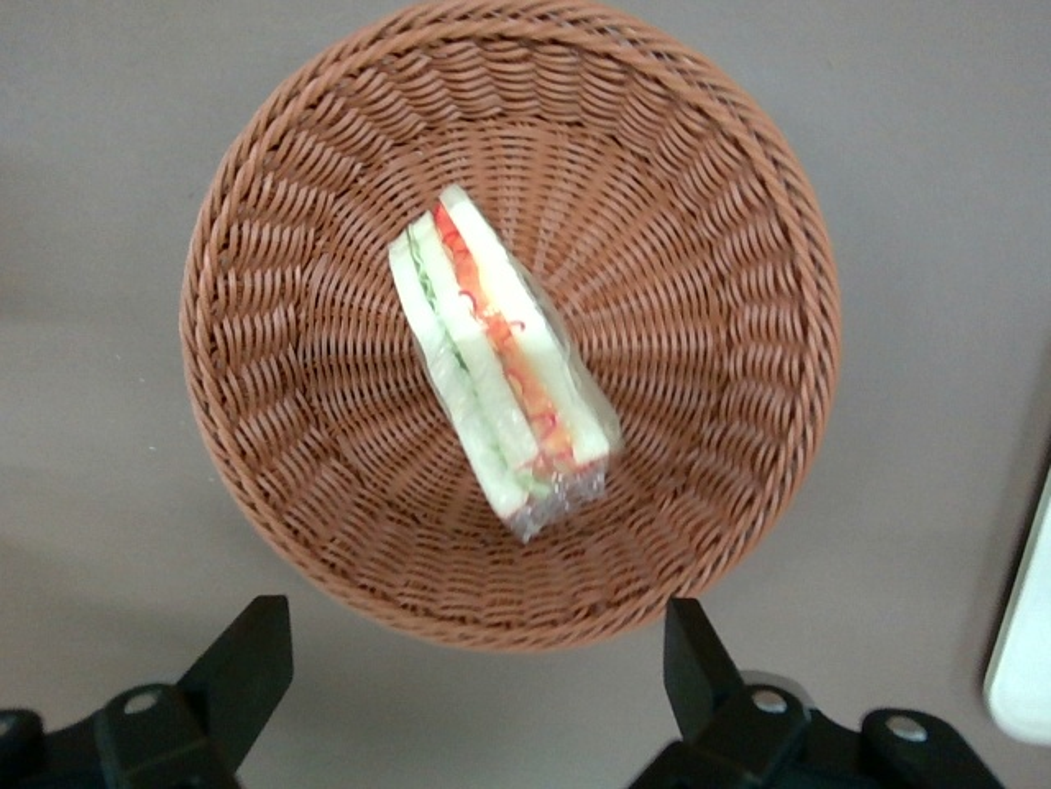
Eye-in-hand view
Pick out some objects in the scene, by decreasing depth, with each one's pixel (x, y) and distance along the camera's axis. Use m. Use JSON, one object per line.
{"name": "brown wicker basket", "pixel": [679, 237], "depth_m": 0.307}
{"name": "wrapped sandwich", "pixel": [536, 433], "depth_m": 0.222}

